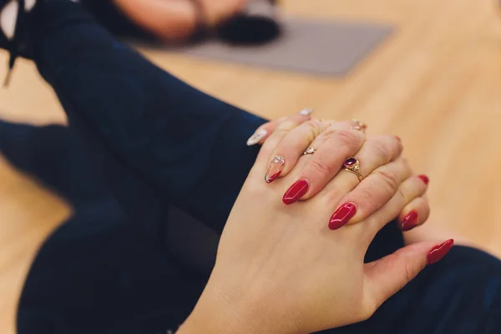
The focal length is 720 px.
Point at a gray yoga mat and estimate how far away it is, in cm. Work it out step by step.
Pixel: (303, 48)
Opposite edges: (168, 49), (390, 32)
Size in pixels = sqrt((390 - 168)^2 + (49 - 32)^2) = 223 px
Physical size ≈ 75.0 cm
Distance = focal length * physical size / size in pixels = 720 * 75.0 / 223 = 242.2 cm
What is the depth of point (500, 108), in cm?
194.4
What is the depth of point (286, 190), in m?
0.858
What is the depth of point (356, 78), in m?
2.175
